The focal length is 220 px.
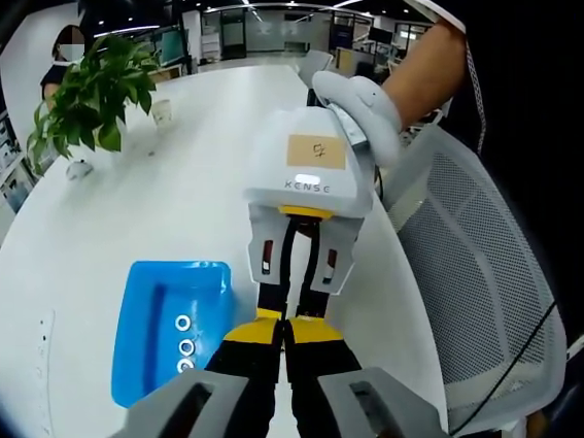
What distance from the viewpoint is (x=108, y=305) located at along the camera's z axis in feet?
0.663

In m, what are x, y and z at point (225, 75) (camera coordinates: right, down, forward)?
(-0.391, -0.866, 1.059)

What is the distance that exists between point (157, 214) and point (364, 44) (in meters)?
5.973

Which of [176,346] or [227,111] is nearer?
[176,346]

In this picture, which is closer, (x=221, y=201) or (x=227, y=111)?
(x=221, y=201)

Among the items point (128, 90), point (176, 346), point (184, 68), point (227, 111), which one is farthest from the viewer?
point (184, 68)

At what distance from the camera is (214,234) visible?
29.5cm

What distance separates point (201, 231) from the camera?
0.298 metres

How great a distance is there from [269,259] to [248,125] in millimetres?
471

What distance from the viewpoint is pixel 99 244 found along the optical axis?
0.265 metres

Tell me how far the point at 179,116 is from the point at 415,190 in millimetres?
709

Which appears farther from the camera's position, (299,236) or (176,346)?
(299,236)

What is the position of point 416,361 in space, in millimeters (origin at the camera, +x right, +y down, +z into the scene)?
(149, 165, 183)

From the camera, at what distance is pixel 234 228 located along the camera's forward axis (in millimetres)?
304

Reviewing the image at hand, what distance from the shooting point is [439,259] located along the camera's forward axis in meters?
0.280

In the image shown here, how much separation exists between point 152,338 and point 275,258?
0.184m

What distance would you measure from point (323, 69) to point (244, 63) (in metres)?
4.542

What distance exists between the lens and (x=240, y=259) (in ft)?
0.893

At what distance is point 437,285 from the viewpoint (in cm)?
27.1

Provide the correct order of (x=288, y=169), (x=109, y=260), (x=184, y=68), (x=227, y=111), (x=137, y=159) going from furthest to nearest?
(x=184, y=68) > (x=227, y=111) > (x=137, y=159) > (x=109, y=260) > (x=288, y=169)

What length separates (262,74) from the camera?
102.6 cm

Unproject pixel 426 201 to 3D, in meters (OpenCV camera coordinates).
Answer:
(0.223, -0.029, 0.309)
